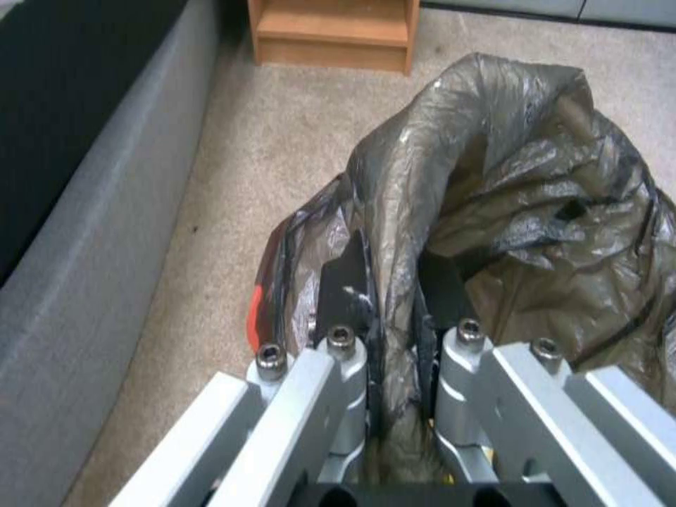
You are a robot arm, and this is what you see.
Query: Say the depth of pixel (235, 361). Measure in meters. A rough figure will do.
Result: 0.49m
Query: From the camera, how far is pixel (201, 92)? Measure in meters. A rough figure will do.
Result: 0.72m
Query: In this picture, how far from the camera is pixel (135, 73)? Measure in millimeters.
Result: 479mm
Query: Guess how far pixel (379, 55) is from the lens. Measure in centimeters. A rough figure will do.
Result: 86cm
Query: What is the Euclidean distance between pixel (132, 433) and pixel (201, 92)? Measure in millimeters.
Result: 514mm
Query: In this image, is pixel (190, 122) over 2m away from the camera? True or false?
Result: false
